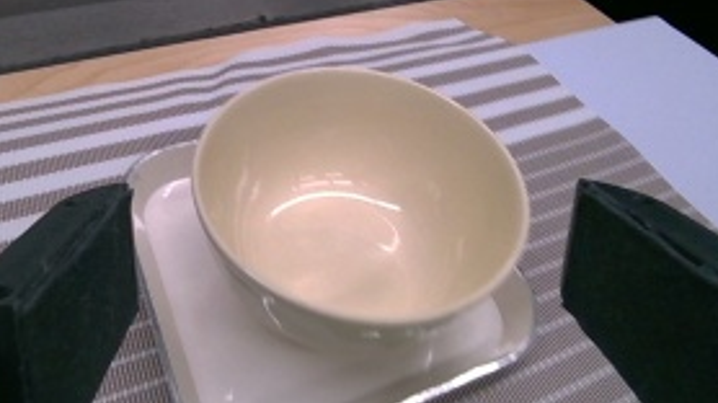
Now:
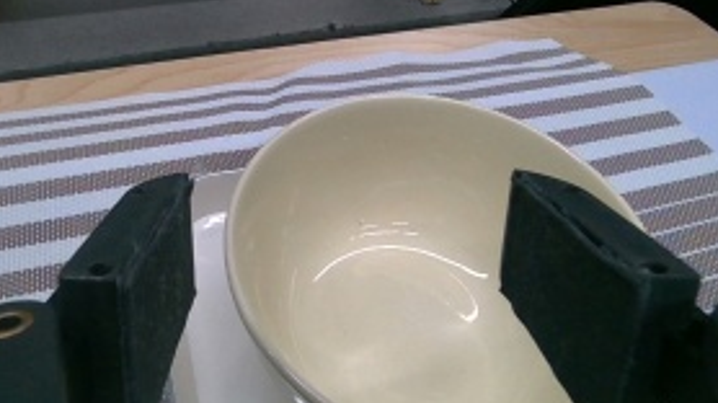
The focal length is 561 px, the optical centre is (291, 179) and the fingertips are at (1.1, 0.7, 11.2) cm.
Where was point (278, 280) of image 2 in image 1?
[237, 225]
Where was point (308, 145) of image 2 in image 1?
[253, 113]
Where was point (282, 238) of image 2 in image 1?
[238, 192]
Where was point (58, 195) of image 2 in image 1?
[24, 177]
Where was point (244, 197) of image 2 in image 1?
[203, 161]
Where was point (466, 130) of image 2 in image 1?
[385, 96]
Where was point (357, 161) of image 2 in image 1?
[294, 125]
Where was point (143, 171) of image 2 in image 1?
[105, 151]
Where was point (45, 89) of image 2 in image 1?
[2, 86]
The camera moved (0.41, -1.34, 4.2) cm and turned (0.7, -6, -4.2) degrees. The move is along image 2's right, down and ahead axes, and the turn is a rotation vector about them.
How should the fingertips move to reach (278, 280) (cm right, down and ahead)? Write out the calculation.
Match in image 1: (237, 225)
Lens distortion: small
Corrected for the turn = (237, 225) rotated by (-0.7, 6, 4.2) degrees = (292, 230)
Shift in y = 230 - 280 = -50 px
Pixels from centre = 230 - 179 = 51 px
Depth = (focal length * move down - pixels from centre * move ahead) / shift = (561 * (-1.34) - 51 * 4.2) / (-50) = (-751.74 - 214.2) / (-50) = -965.94 / (-50) = 19.3 cm
Right of the camera = (x - centre x) * depth / focal length = (278 - 291) * 19.3 / 561 = -0.4 cm
Down from the camera = (y - centre y) * depth / focal length = (280 - 179) * 19.3 / 561 = 3.5 cm
From the fingertips = (right, down, depth) - fingertips = (-0.4, 3.5, 19.3) - (1.1, 0.7, 11.2) = (-1.5, 2.8, 8.1) cm
If I closed now, would that point be between the fingertips? no
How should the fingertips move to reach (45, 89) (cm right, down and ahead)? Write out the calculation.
Match in image 1: (2, 86)
Lens distortion: small
Corrected for the turn = (2, 86) rotated by (-0.7, 6, 4.2) degrees = (80, 79)
Shift in x = 80 - 45 = 35 px
Pixels from centre = 80 - 291 = -211 px
Depth = (focal length * move right - pixels from centre * move ahead) / shift = (561 * 0.41 - (-211) * 4.2) / 35 = (230.01 - (-886.2)) / 35 = 1116.21 / 35 = 31.9 cm
Right of the camera = (x - centre x) * depth / focal length = (45 - 291) * 31.9 / 561 = -14.0 cm
Down from the camera = (y - centre y) * depth / focal length = (89 - 179) * 31.9 / 561 = -5.1 cm
From the fingertips = (right, down, depth) - fingertips = (-14.0, -5.1, 31.9) - (1.1, 0.7, 11.2) = (-15.1, -5.8, 20.7) cm
If I closed now, would that point be between the fingertips? no
